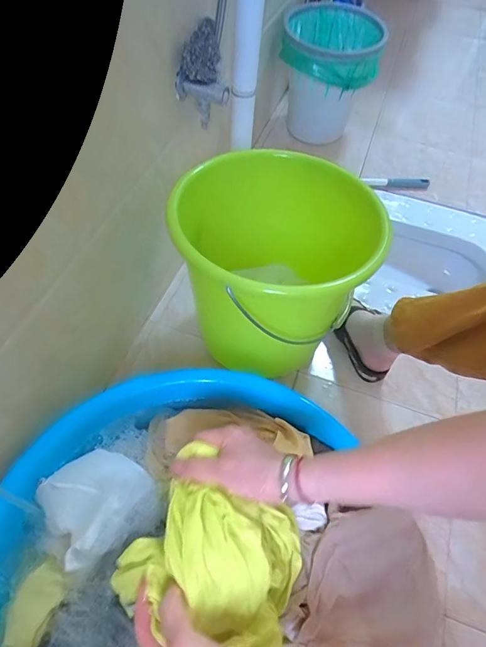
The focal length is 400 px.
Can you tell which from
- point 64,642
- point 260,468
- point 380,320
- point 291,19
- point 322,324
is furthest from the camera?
point 291,19

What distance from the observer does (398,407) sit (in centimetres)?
75.1

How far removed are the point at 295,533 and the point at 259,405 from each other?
19.6 centimetres

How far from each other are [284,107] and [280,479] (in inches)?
45.61

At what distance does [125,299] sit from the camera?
719 mm

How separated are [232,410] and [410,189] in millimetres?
851

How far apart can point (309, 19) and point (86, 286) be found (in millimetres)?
948

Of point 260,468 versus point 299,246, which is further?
point 299,246

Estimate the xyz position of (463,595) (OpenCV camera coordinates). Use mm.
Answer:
(321, 397, 591)

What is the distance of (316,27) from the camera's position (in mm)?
1058

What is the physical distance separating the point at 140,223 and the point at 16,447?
1.283ft

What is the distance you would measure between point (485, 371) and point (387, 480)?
10.22 inches

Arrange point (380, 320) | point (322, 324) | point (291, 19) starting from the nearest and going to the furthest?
point (322, 324)
point (380, 320)
point (291, 19)

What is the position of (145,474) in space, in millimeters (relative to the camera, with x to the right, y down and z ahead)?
(-126, 196, 524)

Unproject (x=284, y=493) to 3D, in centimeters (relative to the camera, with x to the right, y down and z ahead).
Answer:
(3.8, 15.7, 37.3)

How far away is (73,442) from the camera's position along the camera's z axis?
543mm

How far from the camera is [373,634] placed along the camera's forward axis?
0.400m

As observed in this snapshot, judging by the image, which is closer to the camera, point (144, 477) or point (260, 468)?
point (260, 468)

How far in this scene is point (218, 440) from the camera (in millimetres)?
420

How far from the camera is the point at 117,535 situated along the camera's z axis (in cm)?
48.8

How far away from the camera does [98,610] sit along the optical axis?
0.444 m

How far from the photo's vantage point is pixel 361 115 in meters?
1.177

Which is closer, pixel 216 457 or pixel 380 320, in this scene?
pixel 216 457
